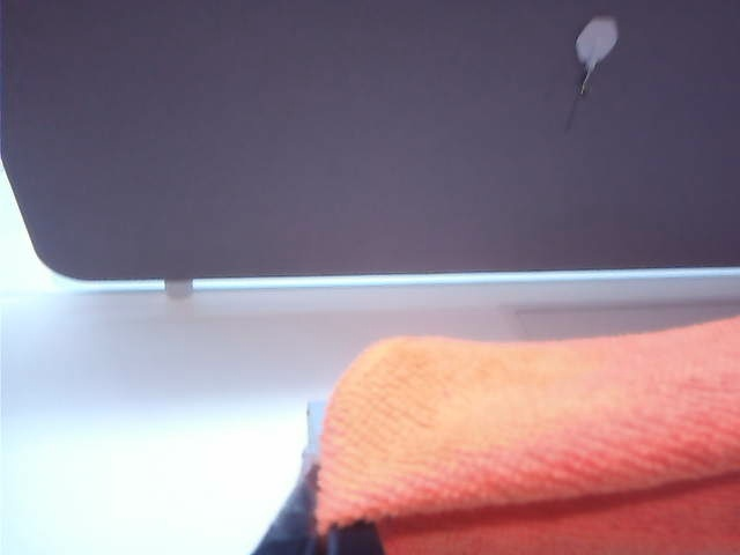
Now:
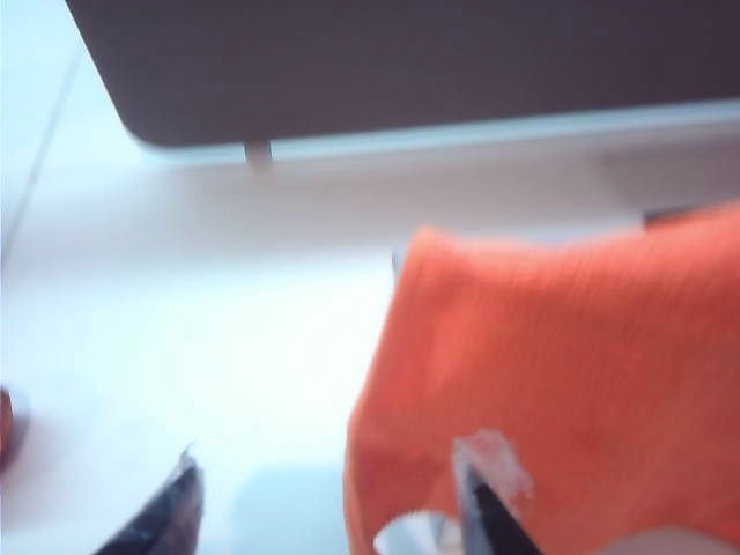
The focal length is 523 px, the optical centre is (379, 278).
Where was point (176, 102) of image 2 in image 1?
[97, 236]
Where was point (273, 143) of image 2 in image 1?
[195, 280]
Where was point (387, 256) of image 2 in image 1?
[301, 405]
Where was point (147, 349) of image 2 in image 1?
[16, 507]
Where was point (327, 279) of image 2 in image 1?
[234, 429]
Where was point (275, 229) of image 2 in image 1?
[185, 370]
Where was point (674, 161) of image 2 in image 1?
[577, 323]
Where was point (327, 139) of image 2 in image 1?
[252, 279]
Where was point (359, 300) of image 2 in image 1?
[265, 455]
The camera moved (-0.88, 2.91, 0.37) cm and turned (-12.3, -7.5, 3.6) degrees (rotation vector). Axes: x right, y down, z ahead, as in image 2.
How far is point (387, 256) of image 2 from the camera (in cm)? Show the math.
In image 1: (301, 405)
Lens distortion: small
Without the rotation = (301, 405) rotated by (12.3, 7.5, -3.6) degrees = (376, 292)
Shift in y = 292 − 256 = 36 px
Pixels from centre = 292 − 278 = 14 px
Depth = (focal length × move down − pixels from centre × move ahead) / shift = (523 × 2.91 − 14 × 0.37) / 36 = (1521.93 − 5.18) / 36 = 1516.75 / 36 = 42.1 cm
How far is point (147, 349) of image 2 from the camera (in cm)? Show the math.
In image 1: (16, 507)
Lens distortion: small
Without the rotation = (16, 507) rotated by (12.3, 7.5, -3.6) degrees = (139, 389)
Shift in y = 389 − 349 = 40 px
Pixels from centre = 389 − 278 = 111 px
Depth = (focal length × move down − pixels from centre × move ahead) / shift = (523 × 2.91 − 111 × 0.37) / 40 = (1521.93 − 41.07) / 40 = 1480.86 / 40 = 37.0 cm
